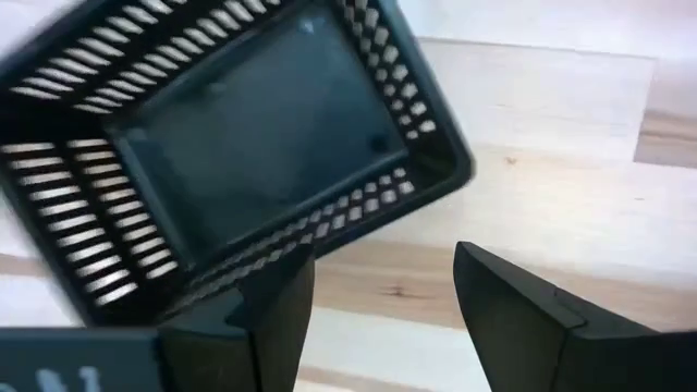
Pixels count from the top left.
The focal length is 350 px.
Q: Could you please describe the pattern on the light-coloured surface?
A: Wood grain with knots
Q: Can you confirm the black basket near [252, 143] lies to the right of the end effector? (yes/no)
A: No.
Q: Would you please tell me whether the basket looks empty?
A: Yes, the basket looks empty.
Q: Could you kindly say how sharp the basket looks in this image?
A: Somewhat blurry
